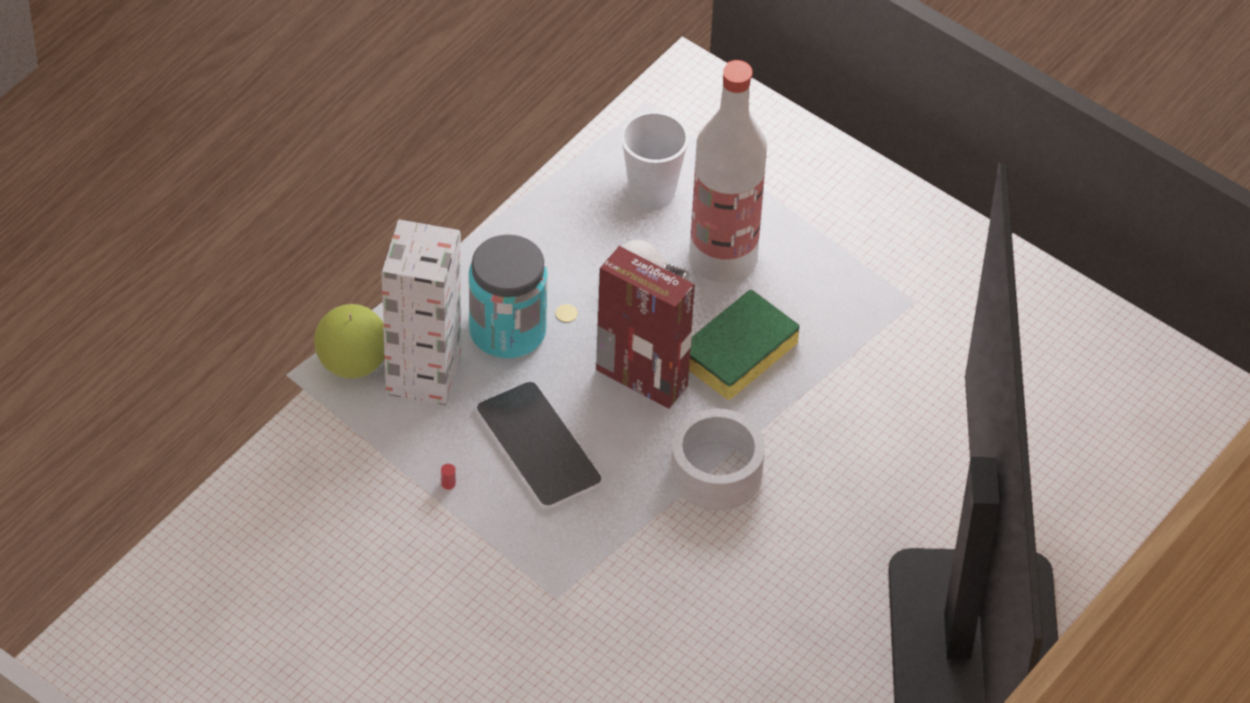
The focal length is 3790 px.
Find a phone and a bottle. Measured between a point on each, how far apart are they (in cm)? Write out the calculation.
Phone: at (538, 445), depth ≈ 398.4 cm
Bottle: at (729, 185), depth ≈ 400.7 cm
Difference in the image plane ≈ 34.0 cm
Depth difference = 400.7 - 398.4 = 2.3 cm
Straight-line distance = √(difference in the image plane² + depth difference²) = √(34.0² + 2.3²) = 34.1 cm
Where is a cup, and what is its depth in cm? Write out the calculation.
Position in the image: (654, 157)
Opposite edges: (655, 111), (655, 208)
Span in pixels = 208 - 111 = 97 px
Physical span ≈ 10.6 cm
Distance = focal length · physical span / span in pixels = 3790 · 10.6 / 97 = 414.2 cm
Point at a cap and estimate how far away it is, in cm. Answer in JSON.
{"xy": [448, 476], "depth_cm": 393.8}
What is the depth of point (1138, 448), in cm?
401.4
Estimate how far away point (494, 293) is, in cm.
397.9
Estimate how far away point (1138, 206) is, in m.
4.141
